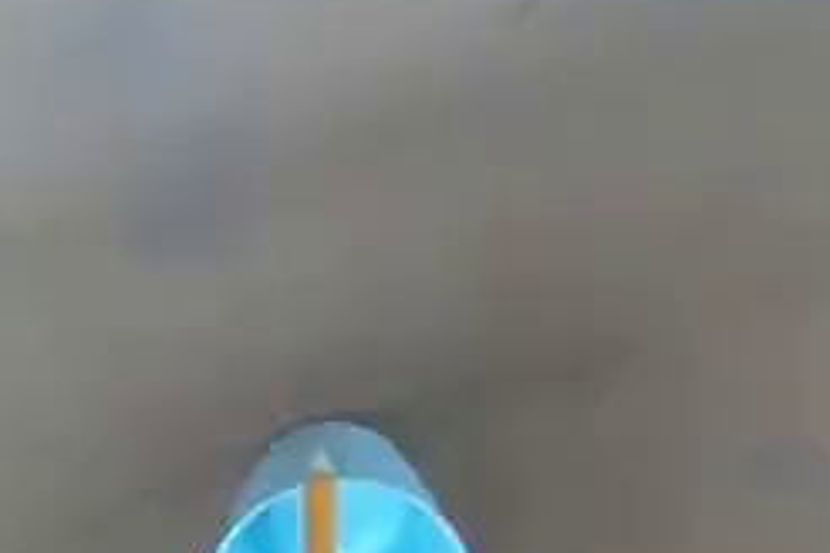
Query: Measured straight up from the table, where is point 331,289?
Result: 0mm.
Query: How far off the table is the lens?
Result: 417mm.
